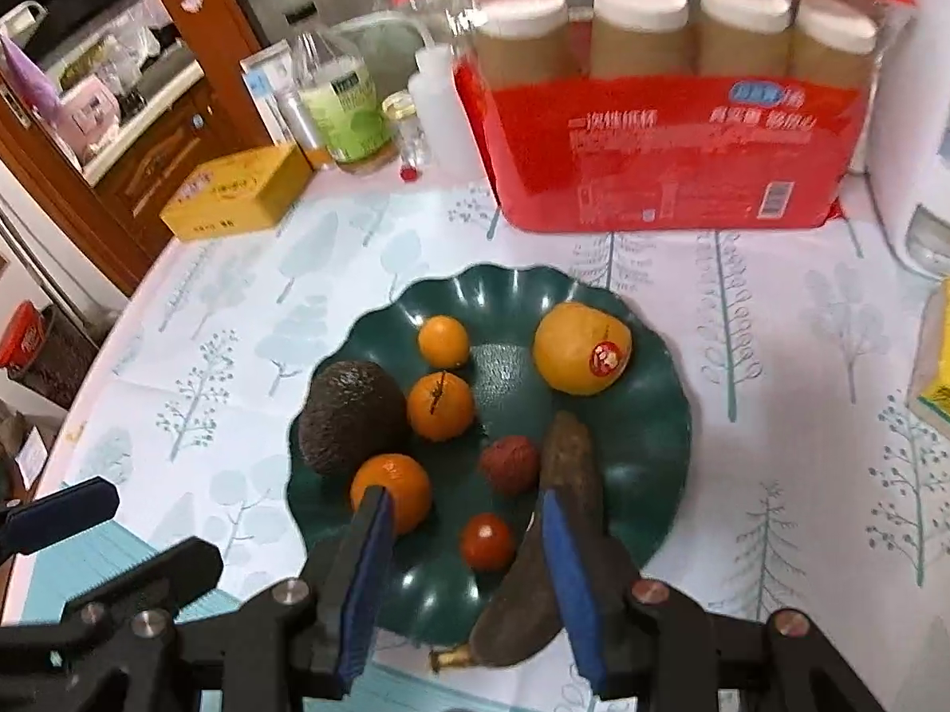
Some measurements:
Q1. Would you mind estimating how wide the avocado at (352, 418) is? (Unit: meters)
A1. 0.069

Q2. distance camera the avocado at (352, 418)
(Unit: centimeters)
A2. 26.9

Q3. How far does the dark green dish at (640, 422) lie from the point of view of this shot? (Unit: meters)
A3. 0.264

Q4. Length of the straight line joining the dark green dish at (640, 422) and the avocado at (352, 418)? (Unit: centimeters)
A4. 16.3

